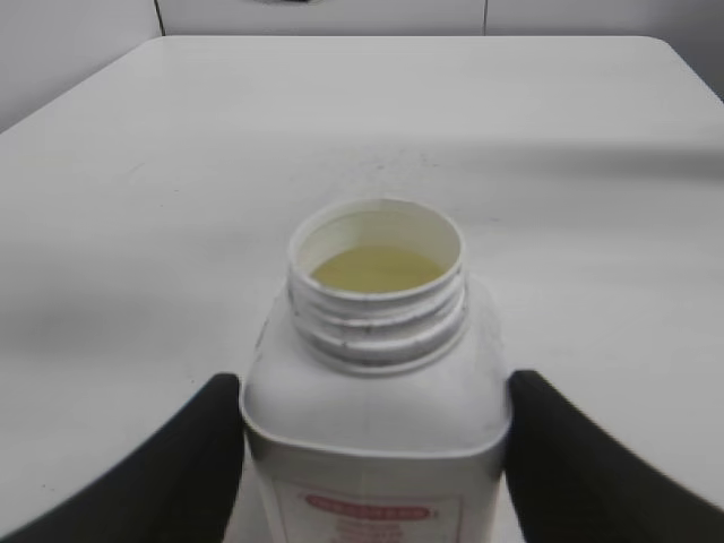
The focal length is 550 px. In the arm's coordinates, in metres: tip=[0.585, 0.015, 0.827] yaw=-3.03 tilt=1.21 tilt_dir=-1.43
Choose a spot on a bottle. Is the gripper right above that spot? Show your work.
Bottle: at (376, 406)
Spot straight below the gripper: (374, 417)
Offset right in the picture ≈ 0.001 m
Offset up in the picture ≈ -0.008 m
Picture right, in the arm's axes = (cos(yaw), sin(yaw)) = (cos(-3.03), sin(-3.03)) = (-0.994, -0.111)
Picture up, in the arm's axes = (-sin(yaw), cos(yaw)) = (0.111, -0.994)
Move = offset right × picture right + offset up × picture up = 0.001 × (-0.994, -0.111) + (-0.008) × (0.111, -0.994) = (-0.002, 0.008) m
Target = tip + move = (0.585, 0.015) + (-0.002, 0.008) = (0.583, 0.023) m
Length of the move = √((-0.002)² + 0.008²) = 0.008 m
Lined up (within 0.02 m)? 0.008 < 0.02, so yes
